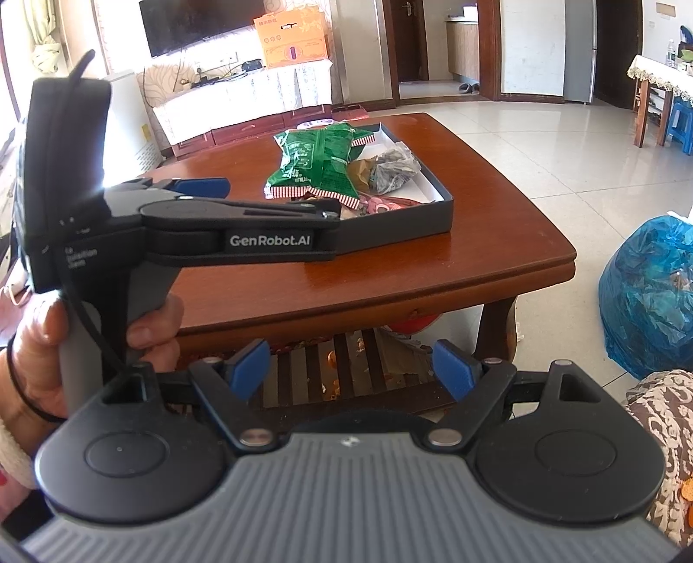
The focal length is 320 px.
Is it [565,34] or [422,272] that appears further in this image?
[565,34]

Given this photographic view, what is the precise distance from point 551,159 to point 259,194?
5.499 ft

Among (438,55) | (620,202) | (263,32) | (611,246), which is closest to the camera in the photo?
(611,246)

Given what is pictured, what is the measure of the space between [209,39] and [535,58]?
2791 mm

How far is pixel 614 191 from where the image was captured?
3.913 feet

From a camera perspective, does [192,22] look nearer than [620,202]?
No

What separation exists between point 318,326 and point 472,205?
0.872 feet

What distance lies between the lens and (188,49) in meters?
1.823

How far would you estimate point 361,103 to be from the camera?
2.357 m

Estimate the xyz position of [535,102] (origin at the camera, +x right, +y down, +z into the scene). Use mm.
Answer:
(1772, -1606, 2429)

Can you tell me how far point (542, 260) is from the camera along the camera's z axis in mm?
326

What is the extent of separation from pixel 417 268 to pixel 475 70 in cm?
328.8

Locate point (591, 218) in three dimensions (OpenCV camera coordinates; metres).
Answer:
(1.004, -0.211, 1.063)

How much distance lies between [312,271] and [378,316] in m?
0.088

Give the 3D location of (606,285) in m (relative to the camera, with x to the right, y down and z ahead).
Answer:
(0.711, 0.046, 0.692)

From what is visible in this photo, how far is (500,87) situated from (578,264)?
2.231 metres

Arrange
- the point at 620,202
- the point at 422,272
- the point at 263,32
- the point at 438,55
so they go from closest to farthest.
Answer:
1. the point at 422,272
2. the point at 620,202
3. the point at 263,32
4. the point at 438,55

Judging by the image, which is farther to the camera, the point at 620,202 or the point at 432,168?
the point at 620,202

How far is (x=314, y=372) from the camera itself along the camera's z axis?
0.657 m

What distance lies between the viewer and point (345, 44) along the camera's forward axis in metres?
2.012

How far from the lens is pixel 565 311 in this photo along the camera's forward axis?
2.574ft

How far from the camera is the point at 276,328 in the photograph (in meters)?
0.324

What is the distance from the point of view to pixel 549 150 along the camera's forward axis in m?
1.567
